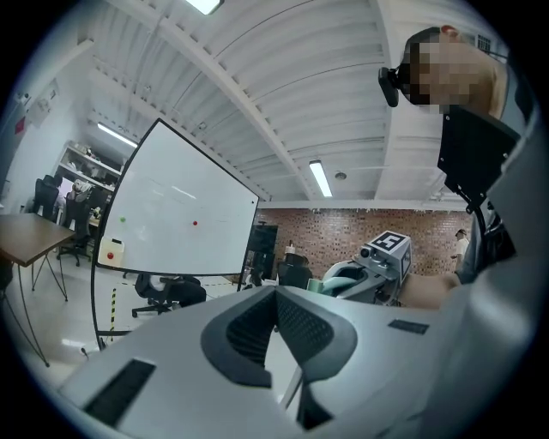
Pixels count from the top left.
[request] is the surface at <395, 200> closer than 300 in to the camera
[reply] yes
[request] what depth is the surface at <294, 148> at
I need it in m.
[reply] 2.79 m
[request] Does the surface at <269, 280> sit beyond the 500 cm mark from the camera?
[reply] no
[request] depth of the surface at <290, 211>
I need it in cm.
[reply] 486 cm
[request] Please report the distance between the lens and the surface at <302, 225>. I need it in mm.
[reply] 4466 mm
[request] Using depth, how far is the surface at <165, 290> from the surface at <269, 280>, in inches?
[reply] 117 in
